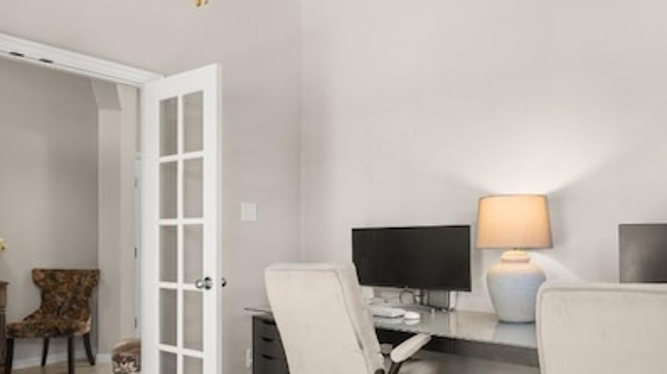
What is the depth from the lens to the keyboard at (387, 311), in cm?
291.4
